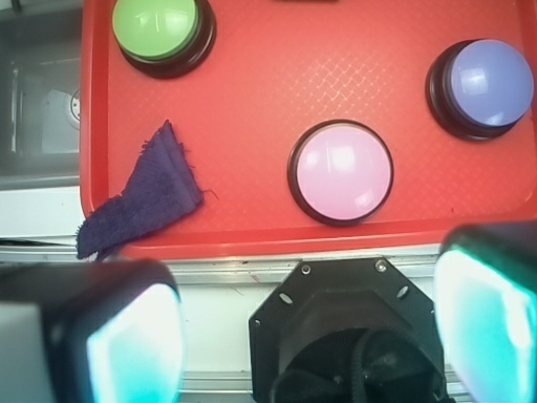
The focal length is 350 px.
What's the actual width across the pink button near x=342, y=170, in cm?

8.3 centimetres

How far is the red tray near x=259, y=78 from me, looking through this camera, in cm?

30.1 centimetres

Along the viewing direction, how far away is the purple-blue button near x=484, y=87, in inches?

10.8 inches

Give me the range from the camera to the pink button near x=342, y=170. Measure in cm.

26.8 centimetres

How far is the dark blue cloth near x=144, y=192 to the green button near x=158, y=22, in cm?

14.0 centimetres

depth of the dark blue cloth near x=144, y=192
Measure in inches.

11.2 inches

